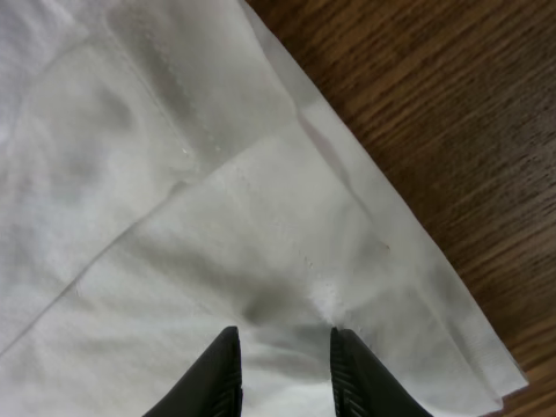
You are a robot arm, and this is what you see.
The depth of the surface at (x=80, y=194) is 4.0 in.
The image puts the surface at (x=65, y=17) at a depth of 3.5 in.
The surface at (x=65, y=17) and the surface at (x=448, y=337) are 4.9 in apart.
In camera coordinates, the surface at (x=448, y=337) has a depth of 3.9 in.
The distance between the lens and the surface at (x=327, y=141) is 3.5 in.
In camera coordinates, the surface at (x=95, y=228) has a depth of 4.1 in.
